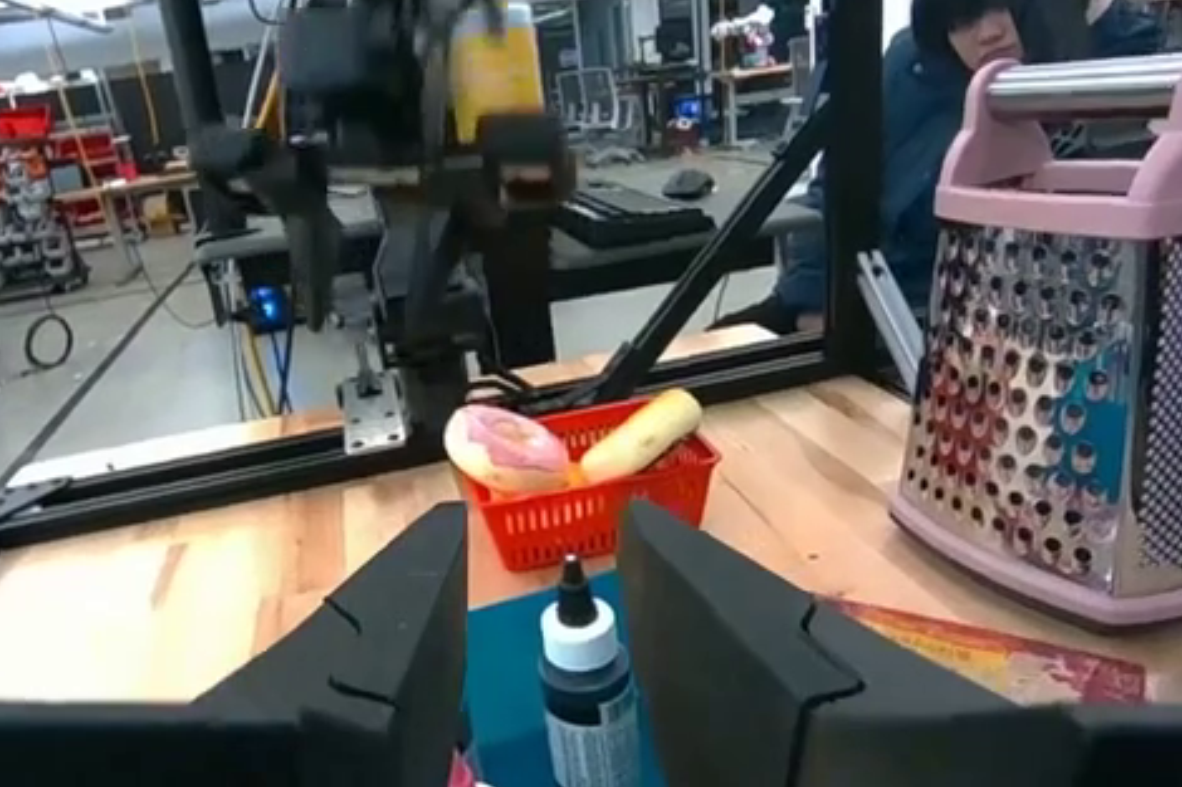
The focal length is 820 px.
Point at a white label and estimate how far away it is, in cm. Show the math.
Pixel: (594, 748)
Edge pixels: (554, 763), (637, 757)
Apparent size = √((637 - 554)² + (763 - 757)²) = 83 px
Actual size ≈ 3.1 cm
Distance = focal length · actual size / apparent size = 820 · 3.1 / 83 = 30.6 cm
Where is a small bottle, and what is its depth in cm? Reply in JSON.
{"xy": [587, 685], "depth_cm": 29.2}
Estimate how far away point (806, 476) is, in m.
0.560
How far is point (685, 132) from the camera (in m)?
4.827
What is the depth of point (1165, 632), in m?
0.377
